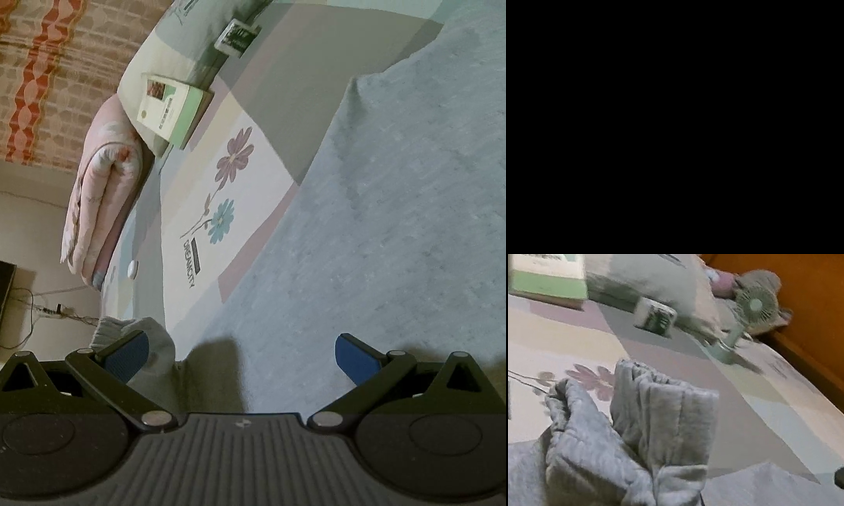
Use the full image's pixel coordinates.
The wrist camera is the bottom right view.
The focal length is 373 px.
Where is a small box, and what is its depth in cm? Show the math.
Location: (655, 317)
Endpoints: (634, 310), (674, 323)
Span in pixels = √((674 - 634)² + (323 - 310)²) = 42 px
Actual span ≈ 9.3 cm
Depth = focal length · actual span / span in pixels = 373 · 9.3 / 42 = 82.6 cm
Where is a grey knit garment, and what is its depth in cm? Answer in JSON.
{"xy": [653, 448], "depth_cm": 10.7}
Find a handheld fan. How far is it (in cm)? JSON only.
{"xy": [752, 309], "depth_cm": 85.4}
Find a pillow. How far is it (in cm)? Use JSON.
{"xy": [633, 255], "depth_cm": 85.3}
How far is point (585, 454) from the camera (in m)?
0.109
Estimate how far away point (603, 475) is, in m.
0.105
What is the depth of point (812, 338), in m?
1.218
